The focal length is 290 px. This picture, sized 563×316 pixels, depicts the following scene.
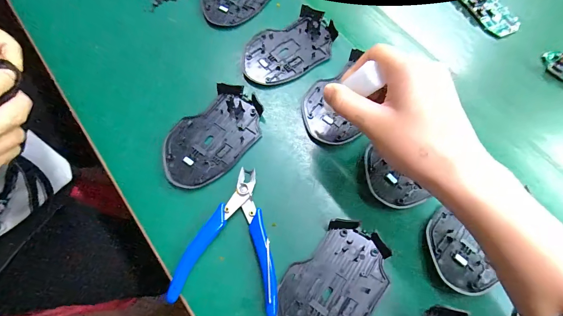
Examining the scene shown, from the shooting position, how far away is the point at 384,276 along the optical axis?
24.4 cm

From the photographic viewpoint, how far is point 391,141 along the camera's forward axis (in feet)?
0.643

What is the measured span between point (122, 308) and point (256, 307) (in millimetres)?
859

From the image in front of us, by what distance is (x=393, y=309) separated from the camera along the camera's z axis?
0.236 meters

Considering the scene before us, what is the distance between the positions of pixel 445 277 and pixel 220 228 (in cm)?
20.2

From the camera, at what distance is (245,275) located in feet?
0.828

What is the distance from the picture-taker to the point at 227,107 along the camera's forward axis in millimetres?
307

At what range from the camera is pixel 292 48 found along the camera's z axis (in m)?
0.336

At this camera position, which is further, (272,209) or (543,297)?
(272,209)

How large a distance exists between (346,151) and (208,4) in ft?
0.823

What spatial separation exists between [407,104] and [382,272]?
146 mm

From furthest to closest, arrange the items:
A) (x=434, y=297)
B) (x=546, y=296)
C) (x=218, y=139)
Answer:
(x=218, y=139), (x=434, y=297), (x=546, y=296)

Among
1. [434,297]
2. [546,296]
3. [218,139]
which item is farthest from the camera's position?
[218,139]

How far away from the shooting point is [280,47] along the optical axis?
33.7 cm

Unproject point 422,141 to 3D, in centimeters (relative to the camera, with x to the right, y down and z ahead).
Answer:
(9.0, -1.1, 18.2)

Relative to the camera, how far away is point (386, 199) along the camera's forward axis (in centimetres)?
26.9

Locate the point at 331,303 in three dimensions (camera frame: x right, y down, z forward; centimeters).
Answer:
(4.2, 12.2, 23.8)

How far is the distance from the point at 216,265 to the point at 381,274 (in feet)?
0.475

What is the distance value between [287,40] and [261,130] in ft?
0.394

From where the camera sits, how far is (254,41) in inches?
13.37

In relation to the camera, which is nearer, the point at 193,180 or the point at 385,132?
the point at 385,132

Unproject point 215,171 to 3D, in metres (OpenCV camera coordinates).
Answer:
(-0.065, 0.014, 0.284)

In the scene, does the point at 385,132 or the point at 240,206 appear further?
the point at 240,206
